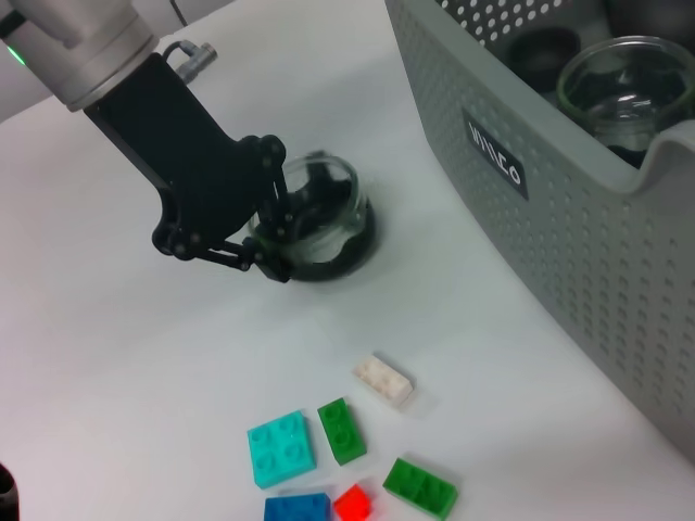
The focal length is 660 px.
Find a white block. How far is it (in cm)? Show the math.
Pixel: (380, 377)
Endpoints: (374, 391), (392, 369)
Span in the image = sqrt((392 - 374)^2 + (391 - 369)^2) = 28 px
Real span ≈ 1.5 cm
Distance from the camera = focal length * real span / span in the image = 660 * 1.5 / 28 = 35.4 cm
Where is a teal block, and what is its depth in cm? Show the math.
Pixel: (278, 444)
Endpoints: (252, 461), (309, 438)
Span in the image = sqrt((309 - 252)^2 + (461 - 438)^2) = 61 px
Real span ≈ 3.2 cm
Distance from the camera = focal length * real span / span in the image = 660 * 3.2 / 61 = 34.6 cm
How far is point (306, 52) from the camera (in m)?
0.585
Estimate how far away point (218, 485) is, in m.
0.354
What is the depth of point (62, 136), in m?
0.622
